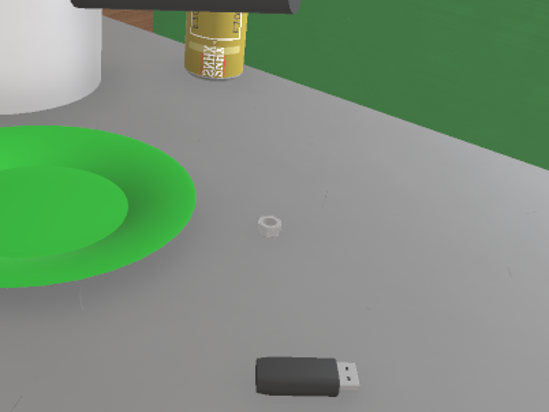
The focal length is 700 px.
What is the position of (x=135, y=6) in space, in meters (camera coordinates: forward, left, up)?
(0.489, 0.096, 0.140)

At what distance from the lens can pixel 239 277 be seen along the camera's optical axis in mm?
373

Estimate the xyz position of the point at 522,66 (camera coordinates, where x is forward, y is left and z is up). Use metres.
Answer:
(0.862, -0.316, 0.178)

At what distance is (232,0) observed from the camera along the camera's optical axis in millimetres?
454

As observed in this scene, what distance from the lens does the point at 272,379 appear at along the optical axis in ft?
0.976

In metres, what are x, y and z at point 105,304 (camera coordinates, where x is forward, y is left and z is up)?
(0.344, 0.081, -0.047)

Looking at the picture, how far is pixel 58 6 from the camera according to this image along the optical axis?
499mm

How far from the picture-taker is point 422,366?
1.070 ft

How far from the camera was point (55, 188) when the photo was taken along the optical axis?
1.394 ft

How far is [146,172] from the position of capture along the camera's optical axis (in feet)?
1.442

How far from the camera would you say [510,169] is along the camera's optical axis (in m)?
0.525

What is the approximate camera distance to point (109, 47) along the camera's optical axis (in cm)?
66.9
